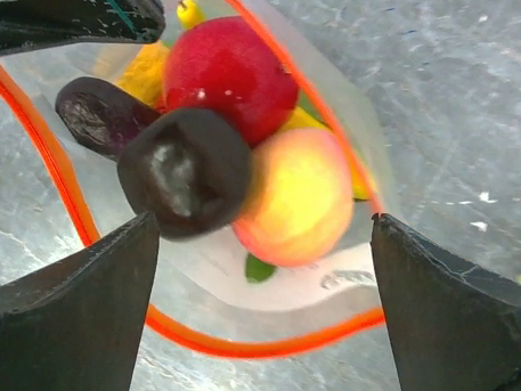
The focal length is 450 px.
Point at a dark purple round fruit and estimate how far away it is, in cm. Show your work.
Location: (184, 170)
Opposite edges: (144, 130), (233, 219)
Size in the image = √((233 - 144)² + (219 - 130)²) = 126 px
Real size ≈ 5.5 cm
Depth = focal length · real size / size in the image = 450 · 5.5 / 126 = 19.6 cm
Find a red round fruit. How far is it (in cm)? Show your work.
Location: (221, 70)
Opposite edges: (170, 49), (296, 103)
Size in the image = √((296 - 170)² + (103 - 49)²) = 137 px
Real size ≈ 7.3 cm
Depth = focal length · real size / size in the image = 450 · 7.3 / 137 = 24.0 cm
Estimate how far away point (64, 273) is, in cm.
9.3
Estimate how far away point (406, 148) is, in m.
0.38
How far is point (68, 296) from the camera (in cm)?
8.3
